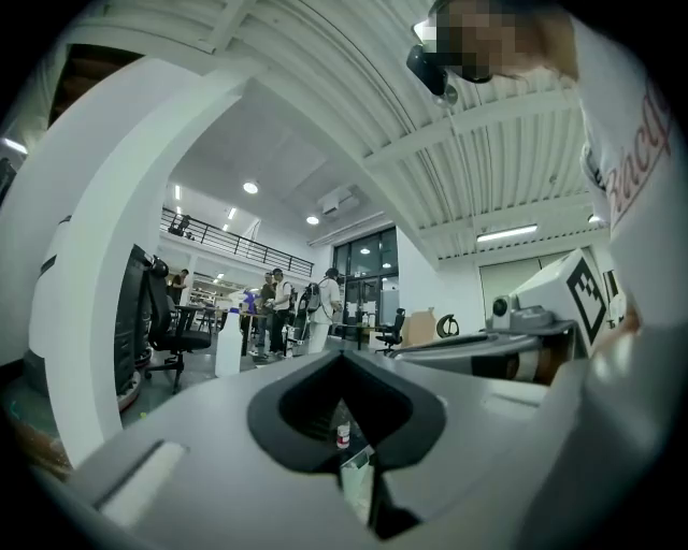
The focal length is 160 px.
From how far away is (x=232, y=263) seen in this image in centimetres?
490.9

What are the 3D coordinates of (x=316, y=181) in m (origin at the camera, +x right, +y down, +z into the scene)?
(-0.916, -3.161, 5.007)

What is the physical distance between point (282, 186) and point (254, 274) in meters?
3.472

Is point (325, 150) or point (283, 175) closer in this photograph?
point (325, 150)

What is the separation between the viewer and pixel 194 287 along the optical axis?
4.457 m

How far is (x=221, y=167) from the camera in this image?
4116mm

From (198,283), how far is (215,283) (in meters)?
0.619

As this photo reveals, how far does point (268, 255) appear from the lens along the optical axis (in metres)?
6.270

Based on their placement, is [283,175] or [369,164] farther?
[283,175]

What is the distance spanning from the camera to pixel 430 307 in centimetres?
411.9

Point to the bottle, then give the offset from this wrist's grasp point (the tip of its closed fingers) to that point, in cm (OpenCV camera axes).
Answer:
(227, 342), offset (-36.0, 15.3, 29.9)

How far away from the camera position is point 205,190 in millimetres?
4639

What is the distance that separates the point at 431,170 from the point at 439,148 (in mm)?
292

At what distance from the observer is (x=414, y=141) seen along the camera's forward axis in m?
1.224

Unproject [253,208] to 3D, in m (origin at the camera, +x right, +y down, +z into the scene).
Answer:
(-3.664, -2.652, 5.820)

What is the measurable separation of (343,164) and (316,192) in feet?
15.036

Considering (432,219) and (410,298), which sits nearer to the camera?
(432,219)

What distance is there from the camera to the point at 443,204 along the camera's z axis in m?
2.178
